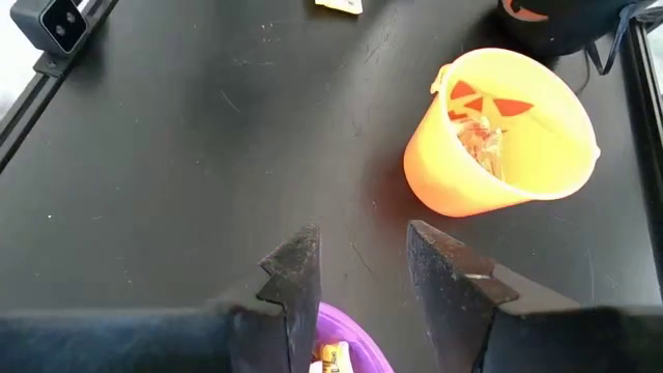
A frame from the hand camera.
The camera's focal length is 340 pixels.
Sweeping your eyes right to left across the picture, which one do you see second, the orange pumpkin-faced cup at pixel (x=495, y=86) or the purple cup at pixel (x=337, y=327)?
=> the purple cup
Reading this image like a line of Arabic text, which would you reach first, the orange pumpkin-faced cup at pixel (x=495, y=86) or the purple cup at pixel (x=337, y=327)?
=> the orange pumpkin-faced cup
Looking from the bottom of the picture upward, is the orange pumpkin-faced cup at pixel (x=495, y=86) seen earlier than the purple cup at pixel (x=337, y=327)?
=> no
